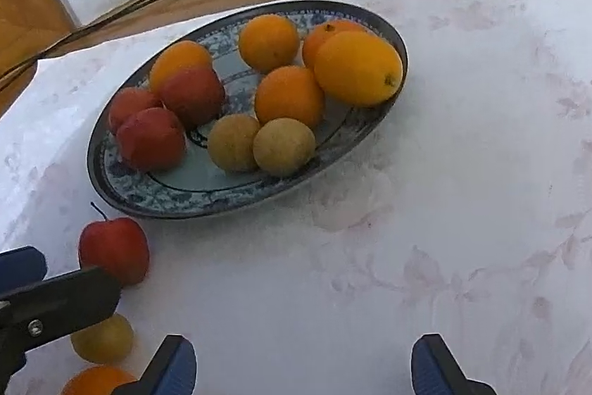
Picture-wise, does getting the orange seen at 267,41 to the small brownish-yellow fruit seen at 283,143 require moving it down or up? down
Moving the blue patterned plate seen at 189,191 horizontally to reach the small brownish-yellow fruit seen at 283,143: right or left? right
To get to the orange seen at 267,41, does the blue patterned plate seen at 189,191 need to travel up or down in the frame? up
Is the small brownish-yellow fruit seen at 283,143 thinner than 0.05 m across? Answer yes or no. yes
